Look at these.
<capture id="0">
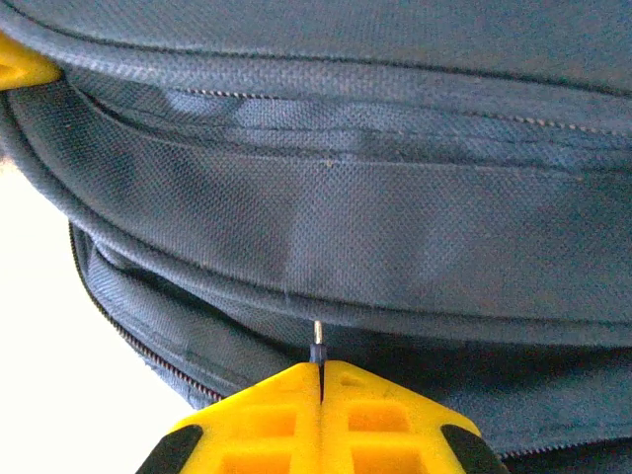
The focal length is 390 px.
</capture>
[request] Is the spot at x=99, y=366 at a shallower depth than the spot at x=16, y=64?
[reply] no
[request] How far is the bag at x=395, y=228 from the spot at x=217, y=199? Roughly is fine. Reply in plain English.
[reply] Approximately 4 cm.
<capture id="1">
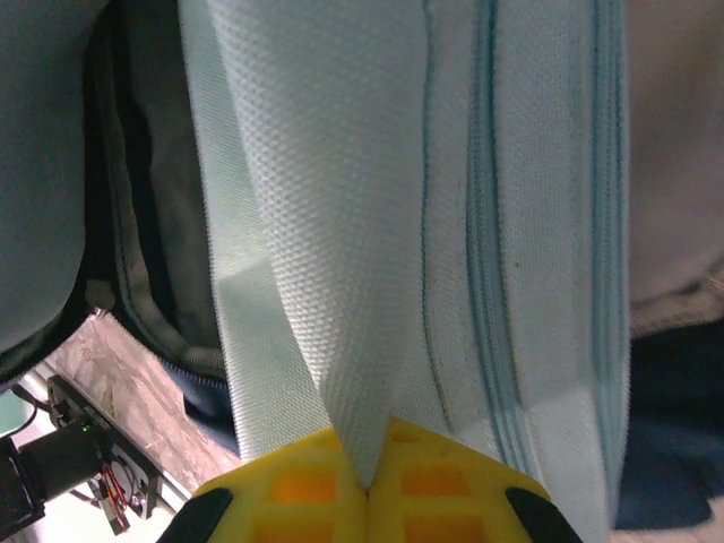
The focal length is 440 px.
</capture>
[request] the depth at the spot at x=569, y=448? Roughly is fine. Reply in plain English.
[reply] Roughly 14 cm from the viewpoint.
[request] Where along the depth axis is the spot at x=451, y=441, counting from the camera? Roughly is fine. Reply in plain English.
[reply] That's 8 cm.
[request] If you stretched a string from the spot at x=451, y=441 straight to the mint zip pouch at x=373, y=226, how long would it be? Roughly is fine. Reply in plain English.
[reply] That's roughly 4 cm.
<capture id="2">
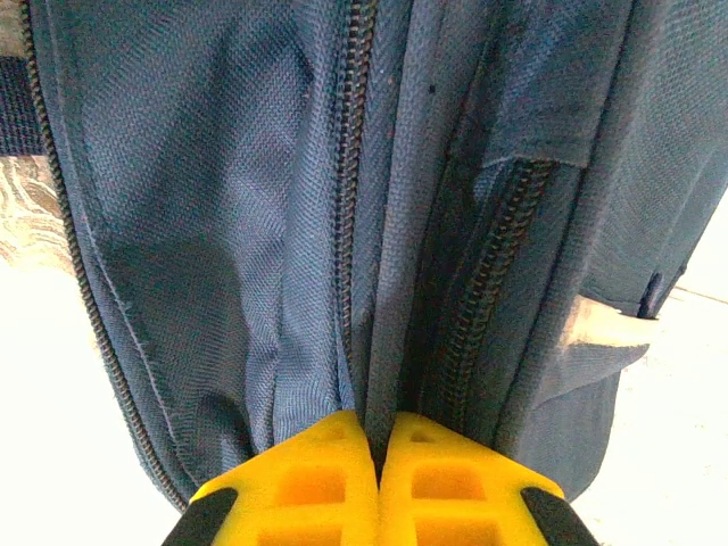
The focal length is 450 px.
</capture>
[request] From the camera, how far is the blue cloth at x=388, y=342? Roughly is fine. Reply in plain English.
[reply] The depth is 8 cm.
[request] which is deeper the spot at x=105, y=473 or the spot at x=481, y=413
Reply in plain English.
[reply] The spot at x=105, y=473.
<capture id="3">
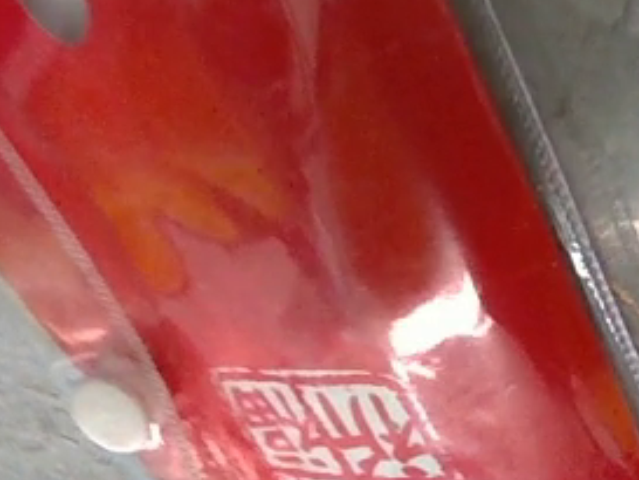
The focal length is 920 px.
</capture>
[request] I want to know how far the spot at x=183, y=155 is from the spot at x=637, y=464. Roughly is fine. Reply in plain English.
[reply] Somewhere around 6 cm.
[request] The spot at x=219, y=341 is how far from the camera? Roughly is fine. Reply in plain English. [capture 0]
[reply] It's about 10 cm away.
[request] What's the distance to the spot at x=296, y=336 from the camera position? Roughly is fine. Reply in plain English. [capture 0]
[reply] Around 10 cm.
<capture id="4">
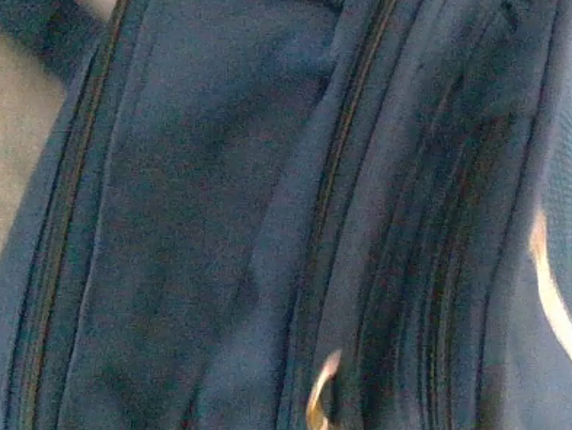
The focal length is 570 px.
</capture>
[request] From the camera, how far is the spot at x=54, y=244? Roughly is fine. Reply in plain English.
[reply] Depth: 12 cm.
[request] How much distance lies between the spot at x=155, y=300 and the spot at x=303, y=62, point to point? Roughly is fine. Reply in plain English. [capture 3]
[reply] Just about 5 cm.
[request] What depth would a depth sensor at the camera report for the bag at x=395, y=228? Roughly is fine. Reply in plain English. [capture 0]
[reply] Roughly 8 cm from the viewpoint.
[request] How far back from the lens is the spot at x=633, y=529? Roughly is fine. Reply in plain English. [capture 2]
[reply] That's 60 cm.
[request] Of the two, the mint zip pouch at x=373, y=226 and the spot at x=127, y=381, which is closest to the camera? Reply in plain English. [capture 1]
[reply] Pretty sure it's the mint zip pouch at x=373, y=226.
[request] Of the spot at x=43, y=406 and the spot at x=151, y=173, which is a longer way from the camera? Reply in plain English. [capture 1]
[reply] The more distant is the spot at x=43, y=406.
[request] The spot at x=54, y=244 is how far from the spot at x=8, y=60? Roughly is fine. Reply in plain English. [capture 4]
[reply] I get 7 cm.
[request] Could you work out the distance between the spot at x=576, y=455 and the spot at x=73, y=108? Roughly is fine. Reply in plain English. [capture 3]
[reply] Around 7 cm, point to point.
